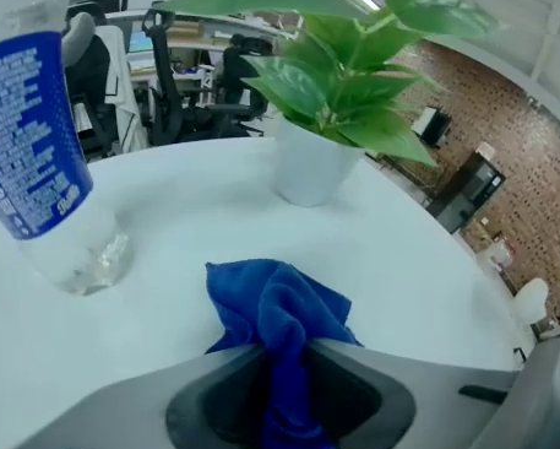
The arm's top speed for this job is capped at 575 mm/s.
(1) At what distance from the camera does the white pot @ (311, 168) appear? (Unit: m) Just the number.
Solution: 0.176
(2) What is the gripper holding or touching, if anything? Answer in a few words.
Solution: A blue cloth
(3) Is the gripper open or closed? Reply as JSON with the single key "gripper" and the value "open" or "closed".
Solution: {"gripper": "closed"}
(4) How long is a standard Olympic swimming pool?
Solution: A standard Olympic swimming pool is 50 metres long.
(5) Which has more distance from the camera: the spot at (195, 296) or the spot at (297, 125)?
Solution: spot at (297, 125)
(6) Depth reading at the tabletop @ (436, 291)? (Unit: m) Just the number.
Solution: 0.180
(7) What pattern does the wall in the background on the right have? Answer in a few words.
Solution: A brick pattern
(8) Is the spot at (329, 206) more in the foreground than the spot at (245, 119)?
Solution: yep
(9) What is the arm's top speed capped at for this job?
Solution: The arm's top speed is capped at 575 mm/s.
